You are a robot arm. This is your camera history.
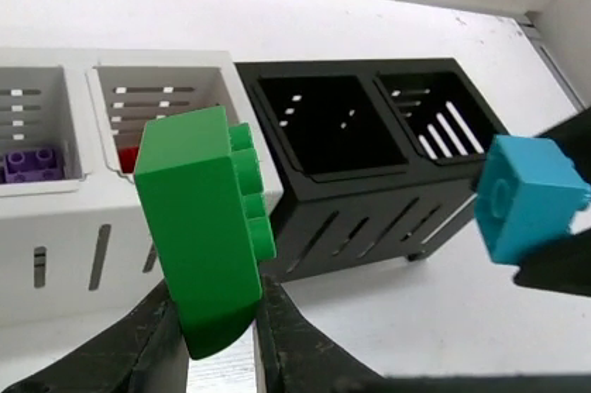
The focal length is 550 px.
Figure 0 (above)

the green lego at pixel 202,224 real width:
2.5 cm
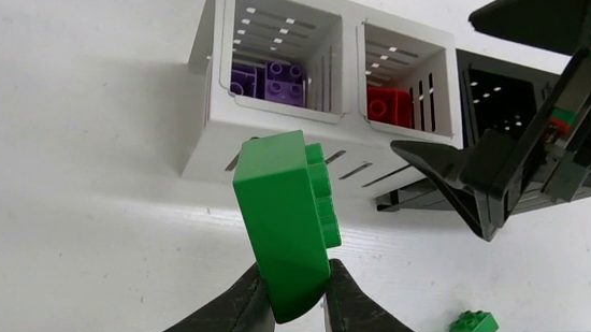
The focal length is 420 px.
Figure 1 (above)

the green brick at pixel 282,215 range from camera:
11.0 cm
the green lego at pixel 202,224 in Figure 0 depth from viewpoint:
11.0 cm
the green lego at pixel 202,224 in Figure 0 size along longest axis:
5.2 cm
